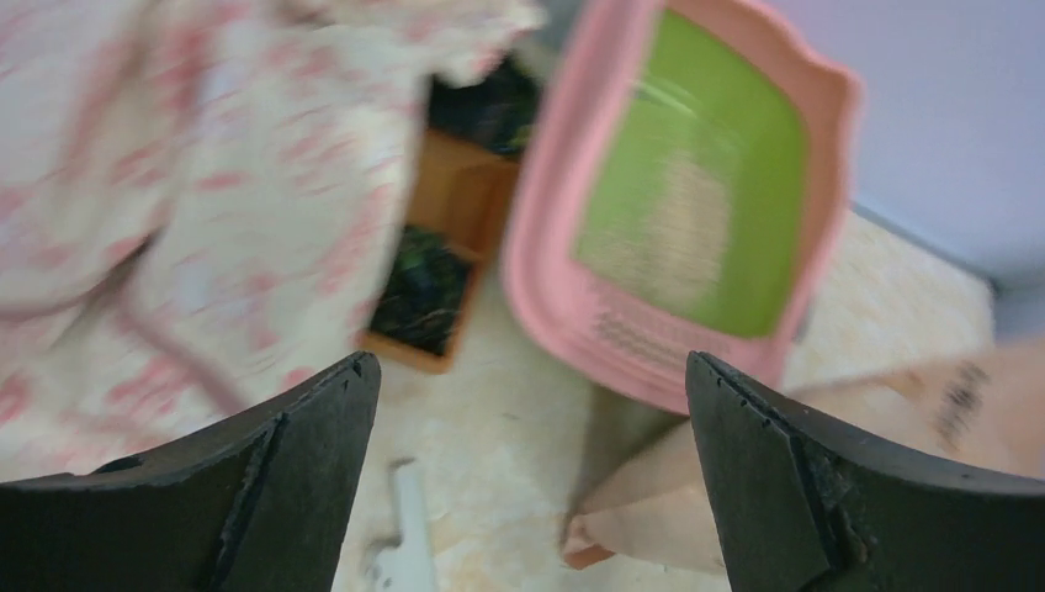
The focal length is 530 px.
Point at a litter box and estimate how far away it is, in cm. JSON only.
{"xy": [684, 191], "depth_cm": 57.0}
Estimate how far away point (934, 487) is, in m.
0.061
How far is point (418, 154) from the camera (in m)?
0.439
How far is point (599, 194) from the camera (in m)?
0.524
